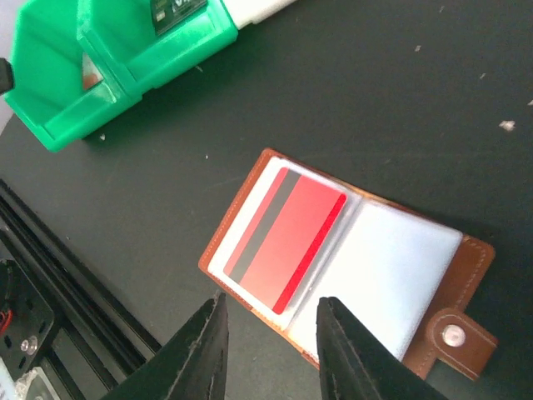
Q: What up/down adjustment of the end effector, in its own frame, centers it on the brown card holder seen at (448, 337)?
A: 4.7 cm down
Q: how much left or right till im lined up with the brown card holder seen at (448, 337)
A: 8.0 cm to the right
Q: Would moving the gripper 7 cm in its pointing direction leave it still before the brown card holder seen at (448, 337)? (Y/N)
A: N
